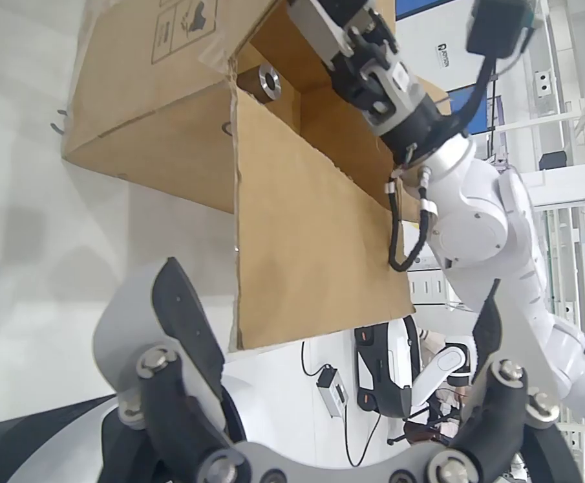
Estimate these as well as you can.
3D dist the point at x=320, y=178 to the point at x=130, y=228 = 16.9 cm.
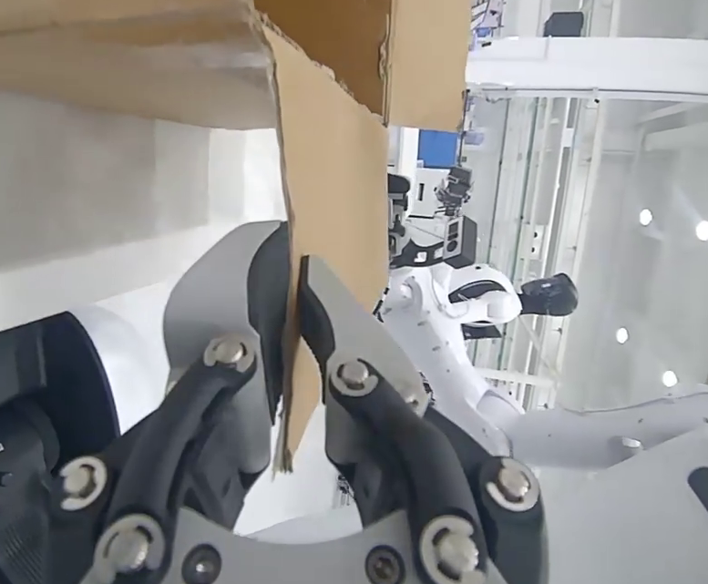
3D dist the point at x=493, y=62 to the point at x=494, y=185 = 191.9 cm.
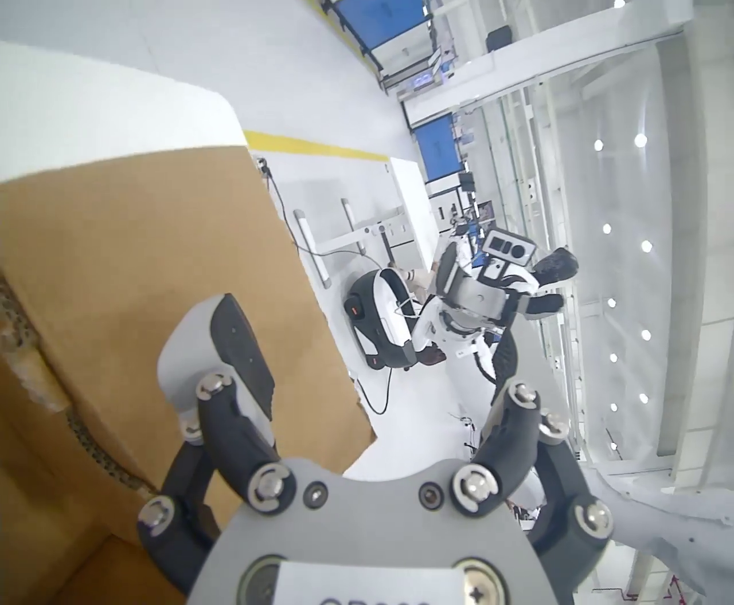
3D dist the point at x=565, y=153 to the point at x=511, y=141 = 105.3 cm.
